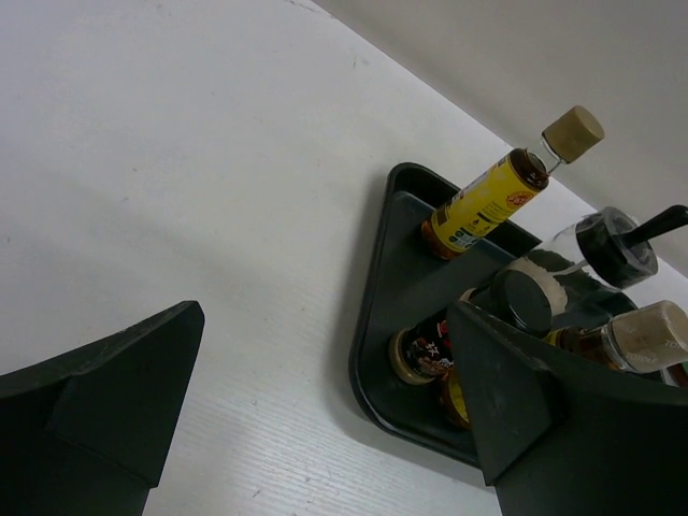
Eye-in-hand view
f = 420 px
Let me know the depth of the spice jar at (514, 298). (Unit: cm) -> 21.5 centimetres.
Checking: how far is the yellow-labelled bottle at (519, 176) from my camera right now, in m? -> 0.294 metres.
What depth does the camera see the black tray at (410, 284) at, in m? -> 0.340 metres.
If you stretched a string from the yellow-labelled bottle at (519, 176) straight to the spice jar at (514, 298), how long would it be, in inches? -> 4.6 inches.
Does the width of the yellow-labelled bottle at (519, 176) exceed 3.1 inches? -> No.
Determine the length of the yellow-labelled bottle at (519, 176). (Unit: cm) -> 15.1 centimetres.
